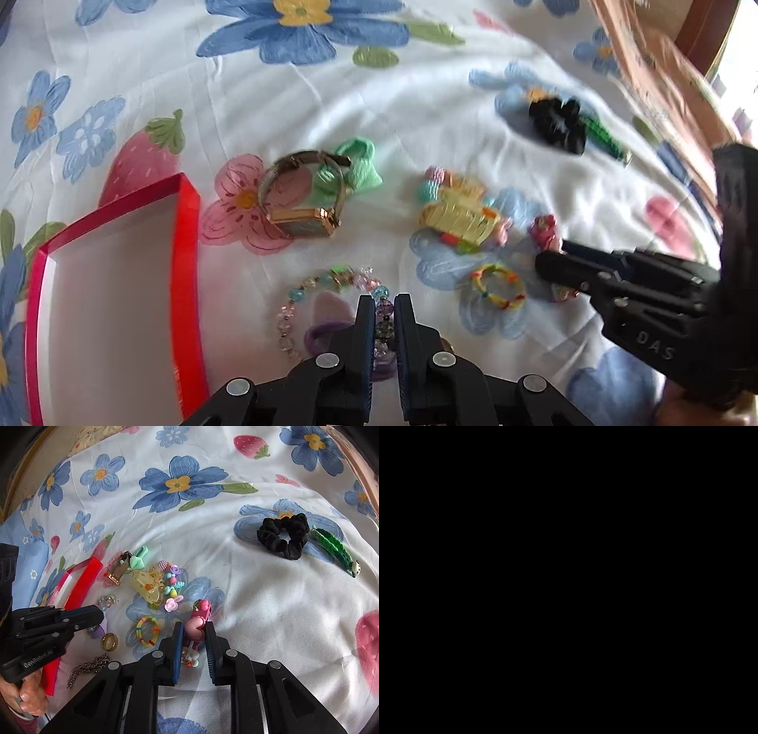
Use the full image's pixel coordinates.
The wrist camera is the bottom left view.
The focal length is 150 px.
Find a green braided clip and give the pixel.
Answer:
(334,547)

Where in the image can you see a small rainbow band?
(147, 630)

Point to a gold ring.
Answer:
[109,641]

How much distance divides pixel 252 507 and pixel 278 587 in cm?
16.8

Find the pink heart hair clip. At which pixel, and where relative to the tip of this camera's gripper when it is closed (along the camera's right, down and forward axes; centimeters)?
(195, 627), offset (0.2, -0.5, -1.3)

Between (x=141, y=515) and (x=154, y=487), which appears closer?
(x=141, y=515)

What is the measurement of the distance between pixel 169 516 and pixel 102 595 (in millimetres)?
184

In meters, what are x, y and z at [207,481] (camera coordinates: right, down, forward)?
(0.041, -0.284, 0.311)

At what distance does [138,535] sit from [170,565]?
5.08 inches

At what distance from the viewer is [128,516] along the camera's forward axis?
339mm

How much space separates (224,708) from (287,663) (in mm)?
57

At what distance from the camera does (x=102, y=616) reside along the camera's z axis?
0.143m

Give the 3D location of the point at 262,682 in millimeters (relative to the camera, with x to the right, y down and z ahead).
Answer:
(39, 52, 61)

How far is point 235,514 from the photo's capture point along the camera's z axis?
0.687 ft

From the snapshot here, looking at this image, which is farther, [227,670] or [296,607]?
[296,607]

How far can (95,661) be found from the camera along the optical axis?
5.16 inches

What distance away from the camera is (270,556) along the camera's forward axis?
0.444 ft

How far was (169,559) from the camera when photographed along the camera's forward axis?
187mm

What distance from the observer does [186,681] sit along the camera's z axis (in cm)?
9.8

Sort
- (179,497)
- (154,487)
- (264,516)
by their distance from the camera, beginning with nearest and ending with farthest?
(264,516) < (179,497) < (154,487)

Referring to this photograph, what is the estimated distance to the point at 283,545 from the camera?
12.3 centimetres

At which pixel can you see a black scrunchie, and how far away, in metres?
(283, 536), 0.139 metres

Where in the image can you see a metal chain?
(88,667)
